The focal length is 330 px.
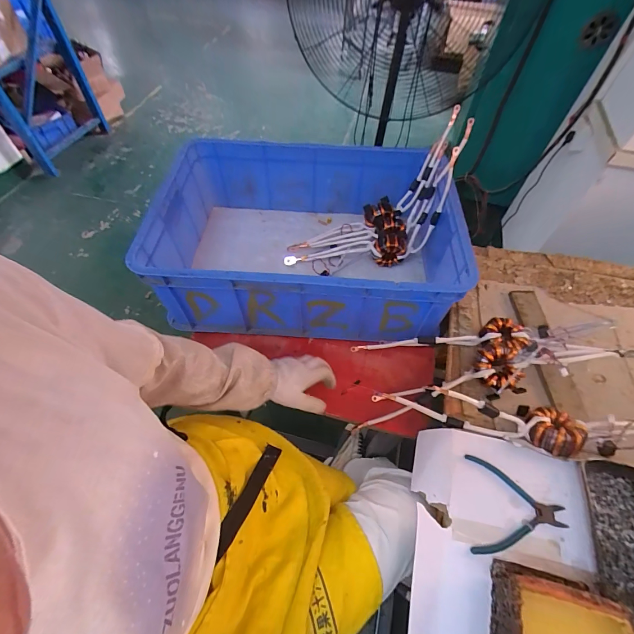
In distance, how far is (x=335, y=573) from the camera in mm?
446

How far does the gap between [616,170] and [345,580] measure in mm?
1382

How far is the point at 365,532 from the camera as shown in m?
0.47

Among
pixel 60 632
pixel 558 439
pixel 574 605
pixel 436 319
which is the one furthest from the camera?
pixel 436 319

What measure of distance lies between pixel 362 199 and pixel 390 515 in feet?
2.39

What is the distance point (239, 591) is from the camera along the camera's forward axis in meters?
0.37

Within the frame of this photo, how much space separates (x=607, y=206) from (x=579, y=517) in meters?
1.17

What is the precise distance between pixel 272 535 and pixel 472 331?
0.52m

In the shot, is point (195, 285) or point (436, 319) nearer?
point (195, 285)

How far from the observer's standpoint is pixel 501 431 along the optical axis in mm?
547

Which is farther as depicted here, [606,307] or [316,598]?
[606,307]

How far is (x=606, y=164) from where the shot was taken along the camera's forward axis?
3.434ft

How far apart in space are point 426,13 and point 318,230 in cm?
101.7

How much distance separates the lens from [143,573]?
23.8 centimetres

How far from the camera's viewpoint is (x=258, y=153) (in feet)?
2.62

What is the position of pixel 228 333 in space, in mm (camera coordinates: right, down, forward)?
(-191, 35, 715)

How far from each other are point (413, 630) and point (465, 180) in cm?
182.2

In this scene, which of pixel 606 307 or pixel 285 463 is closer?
pixel 285 463

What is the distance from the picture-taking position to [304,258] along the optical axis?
2.663 ft

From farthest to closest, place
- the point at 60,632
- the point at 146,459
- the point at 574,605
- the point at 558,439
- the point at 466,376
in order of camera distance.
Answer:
the point at 466,376
the point at 558,439
the point at 574,605
the point at 146,459
the point at 60,632

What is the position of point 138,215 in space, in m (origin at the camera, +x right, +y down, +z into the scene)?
(-1.092, -0.621, 2.024)

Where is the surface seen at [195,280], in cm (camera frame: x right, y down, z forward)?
(-20.7, -6.3, 56.4)

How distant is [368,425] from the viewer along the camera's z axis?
61.2 cm
